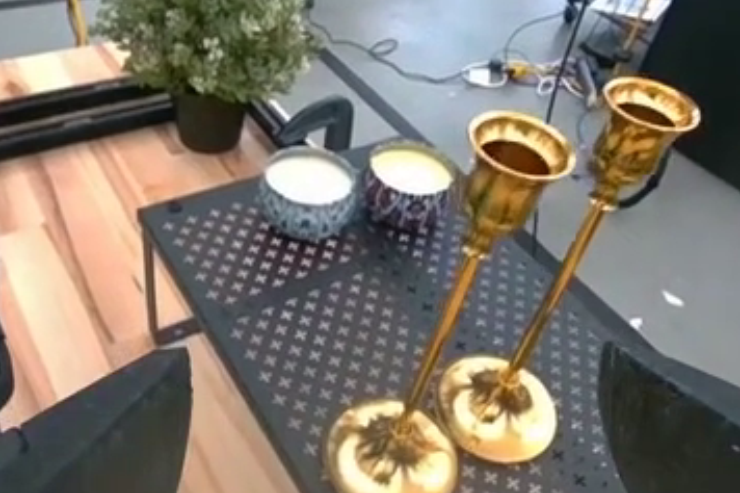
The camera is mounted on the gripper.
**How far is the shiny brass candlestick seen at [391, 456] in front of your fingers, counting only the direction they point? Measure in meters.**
0.172 meters

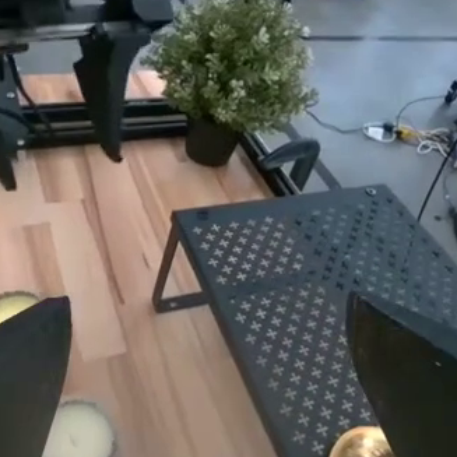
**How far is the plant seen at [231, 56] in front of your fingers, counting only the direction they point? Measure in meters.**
0.425 meters

